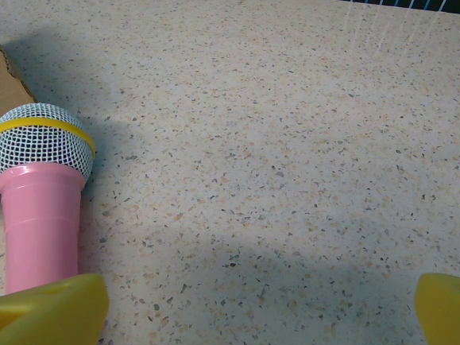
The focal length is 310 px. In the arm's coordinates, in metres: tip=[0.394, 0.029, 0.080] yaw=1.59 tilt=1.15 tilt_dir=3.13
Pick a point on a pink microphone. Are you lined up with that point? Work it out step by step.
Pink microphone: at (42, 211)
Going straight down, the gripper lands at: (251, 340)
Gap right in the picture ≈ -0.102 m
Gap up in the picture ≈ 0.047 m
Picture right, in the arm's axes = (cos(yaw), sin(yaw)) = (cos(1.59), sin(1.59)) = (-0.019, 1.000)
Picture up, in the arm's axes = (-sin(yaw), cos(yaw)) = (-1.000, -0.019)
Move = gap right * picture right + gap up * picture up = -0.102 * (-0.019, 1.000) + 0.047 * (-1.000, -0.019) = (-0.045, -0.103) m
New position = tip + move = (0.394, 0.029) + (-0.045, -0.103) = (0.349, -0.074) m
Distance to move = sqrt((-0.045)^2 + (-0.103)^2) = 0.112 m
Lined up (within 0.02 m)? 0.112 >= 0.02, so no
